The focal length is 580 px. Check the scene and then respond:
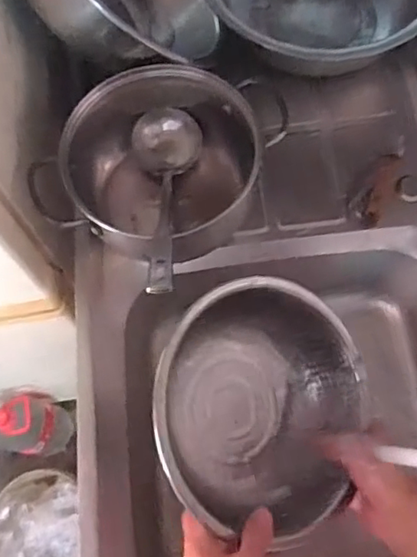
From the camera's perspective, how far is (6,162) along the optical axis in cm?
62.7

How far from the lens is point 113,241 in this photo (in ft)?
2.192

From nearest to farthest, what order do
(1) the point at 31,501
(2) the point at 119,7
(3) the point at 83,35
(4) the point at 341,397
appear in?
1. (4) the point at 341,397
2. (3) the point at 83,35
3. (2) the point at 119,7
4. (1) the point at 31,501

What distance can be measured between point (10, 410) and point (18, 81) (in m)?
0.654

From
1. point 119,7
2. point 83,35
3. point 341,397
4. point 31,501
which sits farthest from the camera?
point 31,501

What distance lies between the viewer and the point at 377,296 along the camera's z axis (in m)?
0.816

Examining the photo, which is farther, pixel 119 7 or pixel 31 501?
pixel 31 501

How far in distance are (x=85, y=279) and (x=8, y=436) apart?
57.5 centimetres

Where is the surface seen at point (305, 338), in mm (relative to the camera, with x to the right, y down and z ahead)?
(105, 64, 620)

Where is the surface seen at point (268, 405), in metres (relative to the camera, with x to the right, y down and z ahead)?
(0.065, 0.135, 0.621)

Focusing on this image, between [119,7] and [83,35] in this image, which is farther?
[119,7]

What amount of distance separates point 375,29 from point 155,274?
1.832ft

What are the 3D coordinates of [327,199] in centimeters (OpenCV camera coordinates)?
(15.5, -10.4, 73.8)

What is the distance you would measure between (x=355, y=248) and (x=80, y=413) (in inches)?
15.14

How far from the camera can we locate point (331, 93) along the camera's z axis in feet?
2.644

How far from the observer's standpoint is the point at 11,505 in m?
1.213

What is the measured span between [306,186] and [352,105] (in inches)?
5.92

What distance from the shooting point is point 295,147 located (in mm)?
773

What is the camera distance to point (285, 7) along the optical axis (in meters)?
0.855

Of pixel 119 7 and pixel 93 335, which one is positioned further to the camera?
pixel 119 7

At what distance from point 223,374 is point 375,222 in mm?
283

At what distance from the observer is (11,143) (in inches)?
25.38

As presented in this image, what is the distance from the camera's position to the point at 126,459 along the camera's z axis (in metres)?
0.672
